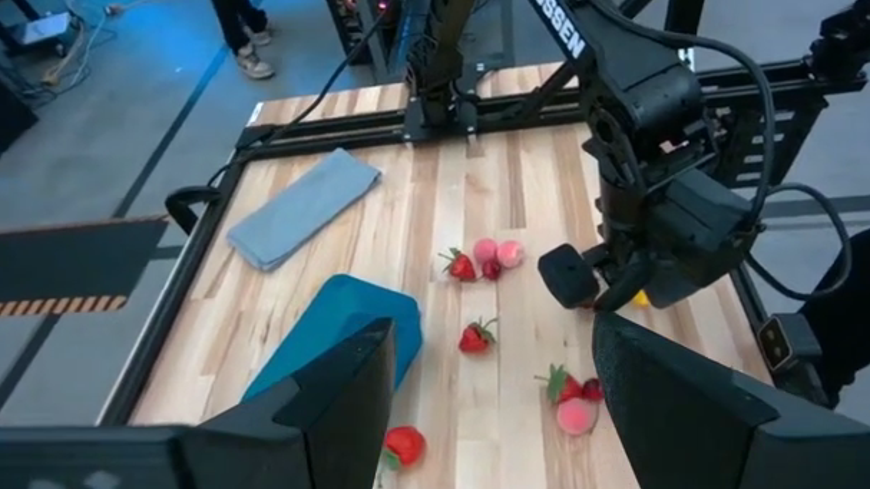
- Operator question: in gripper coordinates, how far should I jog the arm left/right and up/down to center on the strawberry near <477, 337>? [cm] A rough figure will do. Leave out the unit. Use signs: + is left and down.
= (-2, 21)
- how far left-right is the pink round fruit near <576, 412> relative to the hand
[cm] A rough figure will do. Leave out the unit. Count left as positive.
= -11
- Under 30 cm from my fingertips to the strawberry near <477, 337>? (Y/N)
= N
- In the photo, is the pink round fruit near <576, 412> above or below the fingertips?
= below
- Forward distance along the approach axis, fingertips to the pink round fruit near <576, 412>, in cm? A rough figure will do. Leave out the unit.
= 28
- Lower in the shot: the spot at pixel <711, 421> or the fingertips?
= the spot at pixel <711, 421>
